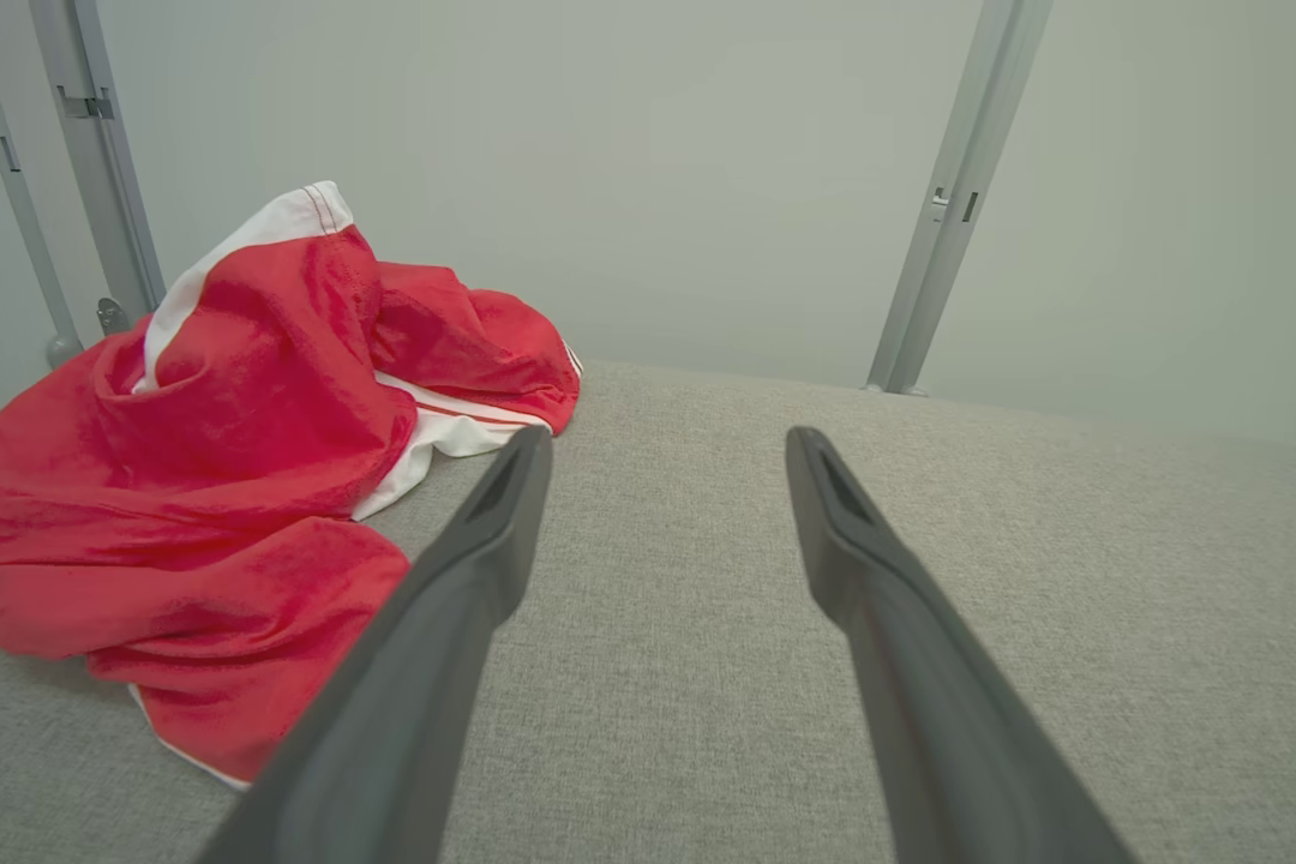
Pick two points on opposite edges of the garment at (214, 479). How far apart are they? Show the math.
Physical span ≈ 23.4 cm
Endpoints: (57, 658), (404, 265)
Apparent span = √((404 − 57)² + (658 − 265)²) = 524 px
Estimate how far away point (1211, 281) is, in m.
0.723
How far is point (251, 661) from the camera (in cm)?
18.5
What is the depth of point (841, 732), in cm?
21.4
